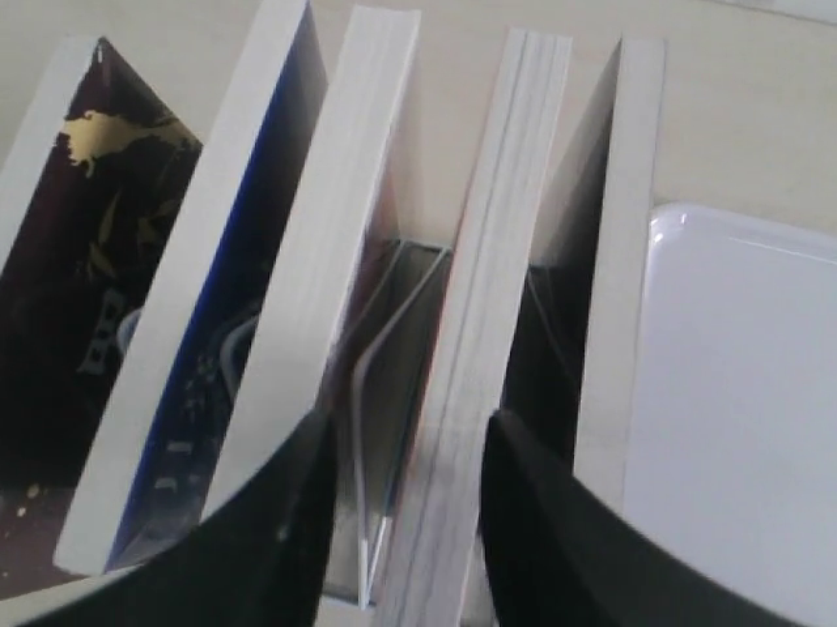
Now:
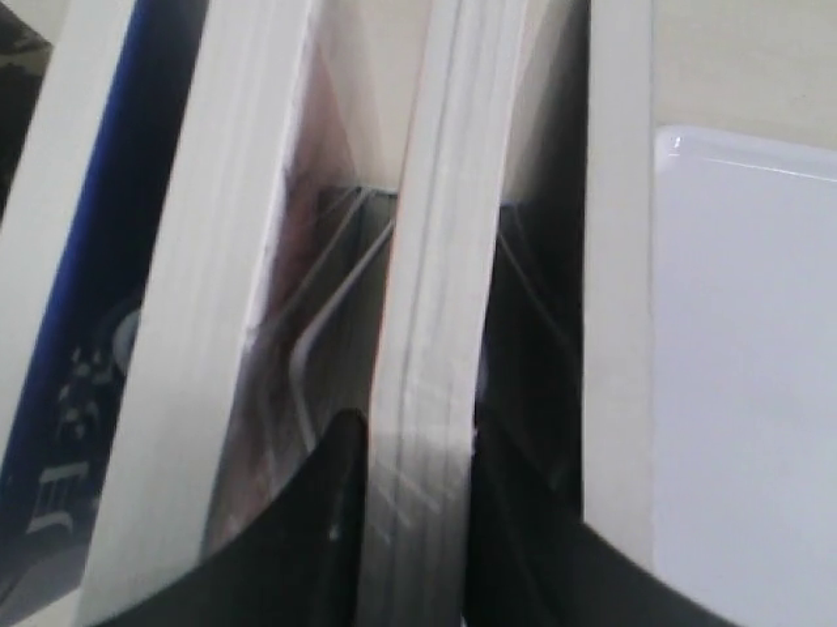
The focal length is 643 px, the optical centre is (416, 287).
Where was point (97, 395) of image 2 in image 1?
[206, 390]
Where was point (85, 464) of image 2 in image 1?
[191, 443]
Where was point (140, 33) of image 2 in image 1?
[263, 125]
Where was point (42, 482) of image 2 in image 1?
[167, 451]
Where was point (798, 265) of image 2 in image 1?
[789, 335]
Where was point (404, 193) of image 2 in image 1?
[452, 256]
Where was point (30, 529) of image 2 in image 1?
[156, 486]
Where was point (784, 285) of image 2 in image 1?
[775, 352]
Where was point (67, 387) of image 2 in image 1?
[191, 381]
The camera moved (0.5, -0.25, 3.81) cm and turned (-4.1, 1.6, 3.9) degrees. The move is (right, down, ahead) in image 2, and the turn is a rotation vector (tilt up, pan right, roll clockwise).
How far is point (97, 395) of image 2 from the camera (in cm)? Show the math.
Match in image 1: (206, 390)
Lens distortion: small
With the camera's turn undone = (206, 390) rotated by (4.1, -1.6, -3.9) degrees = (194, 359)
Shift in x = 194 − 97 = 97 px
Pixels from centre = 194 − 416 = -222 px
Depth = (focal length × move right − pixels from centre × move ahead) ÷ shift = (643 × 0.5 − (-222) × 3.81) ÷ 97 = (321.5 − (-845.82)) ÷ 97 = 1167.32 ÷ 97 = 12.0 cm
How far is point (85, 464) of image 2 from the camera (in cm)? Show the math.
Match in image 1: (191, 443)
Lens distortion: small
With the camera's turn undone = (191, 443) rotated by (4.1, -1.6, -3.9) degrees = (184, 412)
Shift in x = 184 − 85 = 99 px
Pixels from centre = 184 − 416 = -232 px
Depth = (focal length × move right − pixels from centre × move ahead) ÷ shift = (643 × 0.5 − (-232) × 3.81) ÷ 99 = (321.5 − (-883.92)) ÷ 99 = 1205.42 ÷ 99 = 12.2 cm
